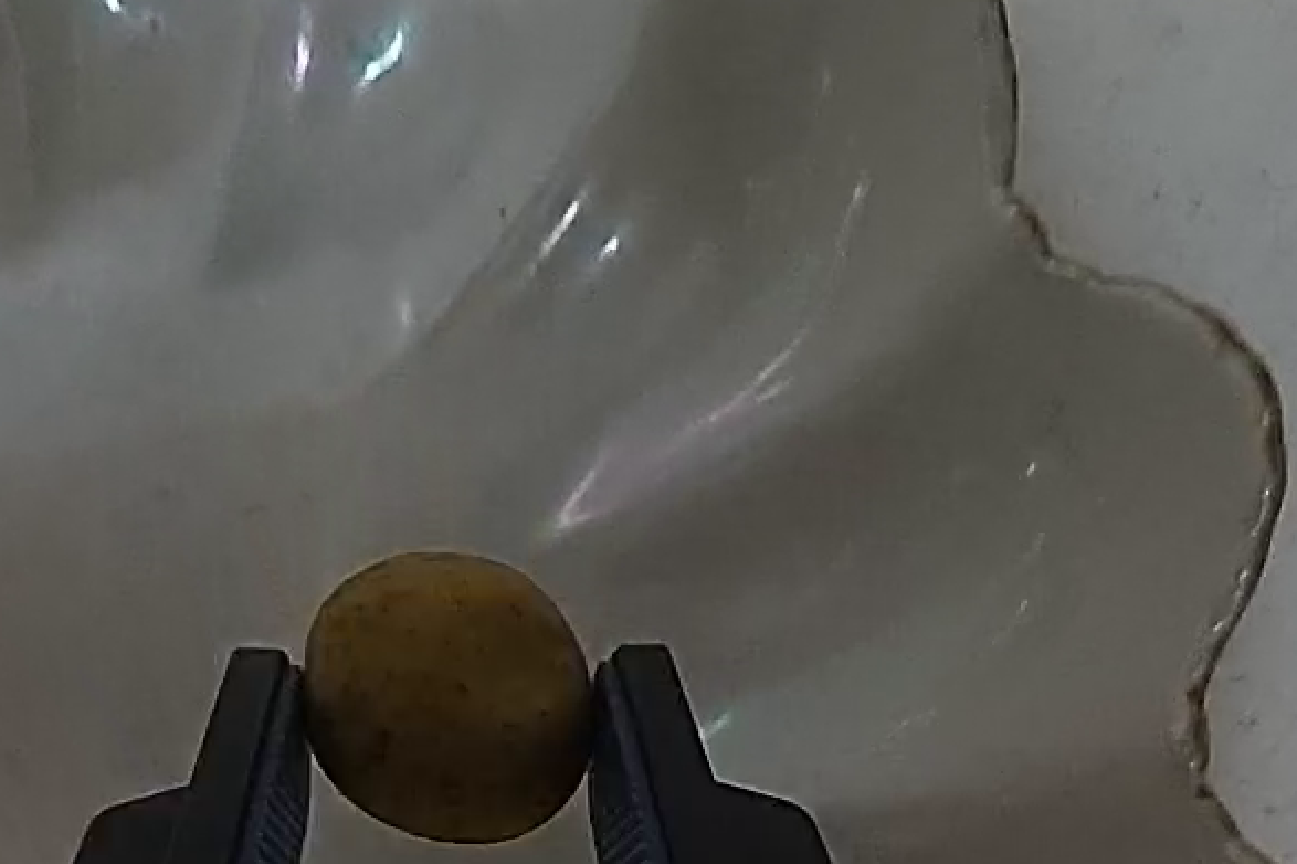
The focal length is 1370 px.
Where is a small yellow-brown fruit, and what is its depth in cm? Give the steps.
Pixel: (445, 679)
Edges: (447, 553), (447, 840)
Apparent size = 840 - 553 = 287 px
Physical size ≈ 2.4 cm
Distance = focal length × physical size / apparent size = 1370 × 2.4 / 287 = 11.5 cm
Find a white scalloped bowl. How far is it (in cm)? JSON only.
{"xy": [124, 182], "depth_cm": 19.9}
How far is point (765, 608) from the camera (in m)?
0.154
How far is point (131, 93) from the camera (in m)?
0.196
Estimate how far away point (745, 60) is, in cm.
16.0
